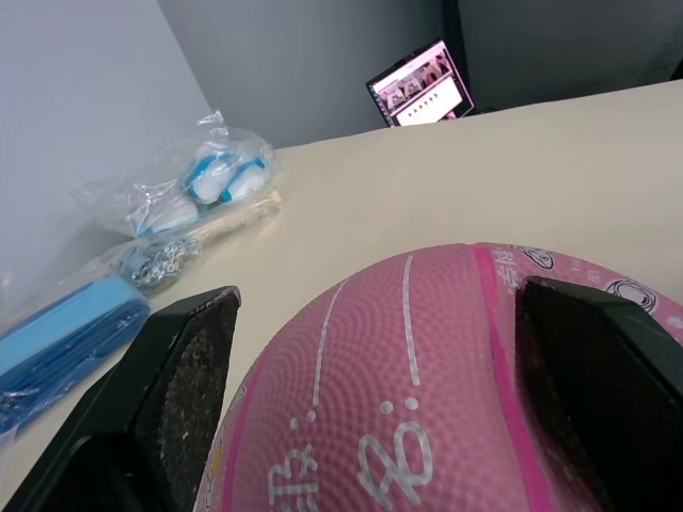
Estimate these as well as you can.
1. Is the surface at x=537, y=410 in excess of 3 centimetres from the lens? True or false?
True
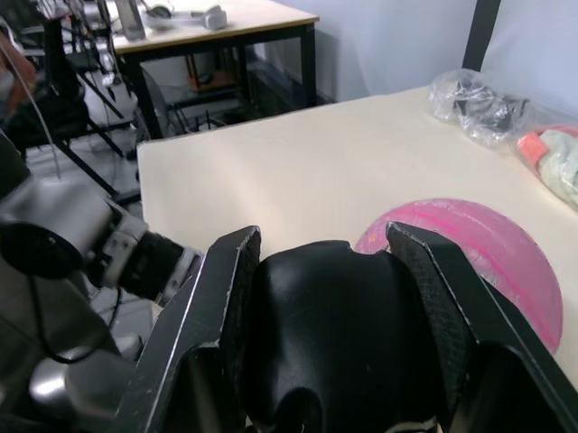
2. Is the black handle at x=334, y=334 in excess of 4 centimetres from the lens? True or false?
True
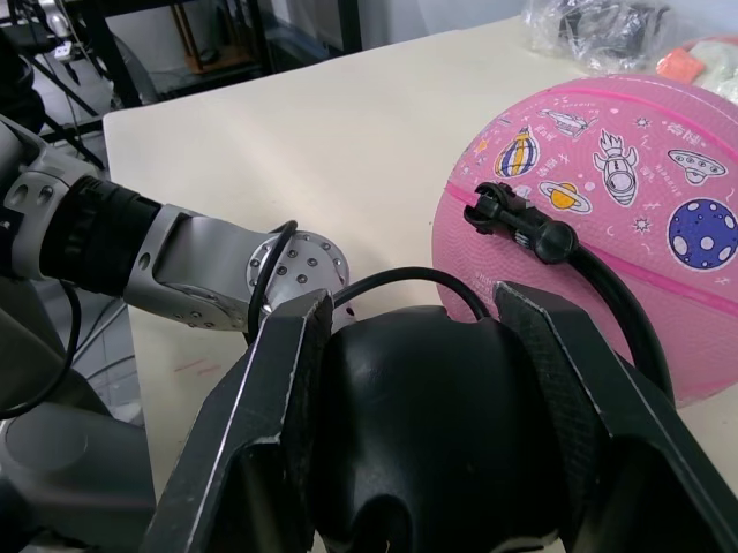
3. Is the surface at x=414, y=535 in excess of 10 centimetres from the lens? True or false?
False
